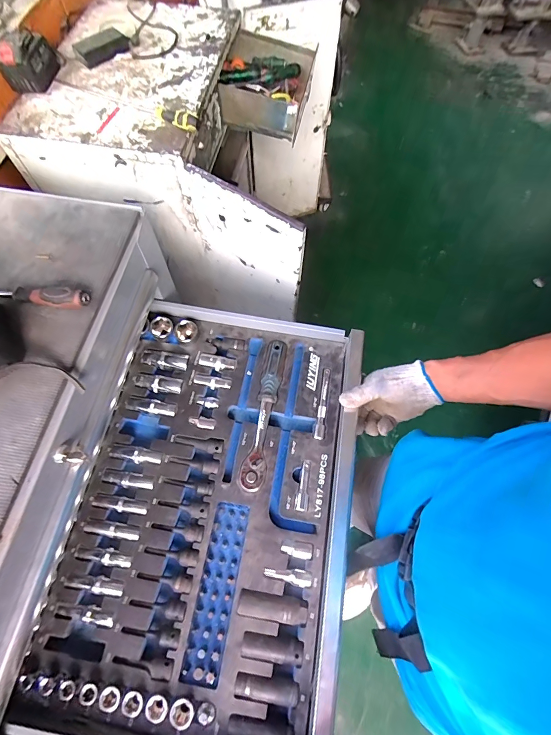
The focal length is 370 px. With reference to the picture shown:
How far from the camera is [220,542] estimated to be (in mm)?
525

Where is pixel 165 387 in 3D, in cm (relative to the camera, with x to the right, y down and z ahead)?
(-18.5, 3.4, 61.7)

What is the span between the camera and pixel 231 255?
2.943ft

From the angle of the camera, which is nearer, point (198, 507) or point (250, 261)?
point (198, 507)

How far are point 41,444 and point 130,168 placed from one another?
638mm

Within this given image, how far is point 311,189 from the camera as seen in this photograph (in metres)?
1.623

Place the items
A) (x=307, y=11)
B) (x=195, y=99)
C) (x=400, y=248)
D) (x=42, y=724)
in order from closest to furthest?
(x=42, y=724)
(x=195, y=99)
(x=307, y=11)
(x=400, y=248)

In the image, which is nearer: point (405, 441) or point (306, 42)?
point (405, 441)

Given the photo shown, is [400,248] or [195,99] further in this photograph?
[400,248]

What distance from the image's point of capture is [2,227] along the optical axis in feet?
1.673

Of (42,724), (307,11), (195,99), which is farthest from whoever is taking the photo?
(307,11)

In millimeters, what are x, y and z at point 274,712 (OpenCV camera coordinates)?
(-2, 425, 452)

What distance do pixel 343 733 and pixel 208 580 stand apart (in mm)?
904

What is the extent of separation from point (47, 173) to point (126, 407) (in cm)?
61.8

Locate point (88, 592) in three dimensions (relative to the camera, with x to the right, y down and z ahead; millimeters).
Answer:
(-251, 302, 494)

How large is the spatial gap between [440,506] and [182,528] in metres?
0.355

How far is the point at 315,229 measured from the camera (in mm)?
1851

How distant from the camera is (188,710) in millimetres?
442

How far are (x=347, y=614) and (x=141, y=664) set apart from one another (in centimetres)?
86.2

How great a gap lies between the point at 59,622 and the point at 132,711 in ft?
0.465

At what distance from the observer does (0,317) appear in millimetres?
421

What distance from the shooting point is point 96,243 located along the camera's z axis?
506 mm

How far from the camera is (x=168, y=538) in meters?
0.526
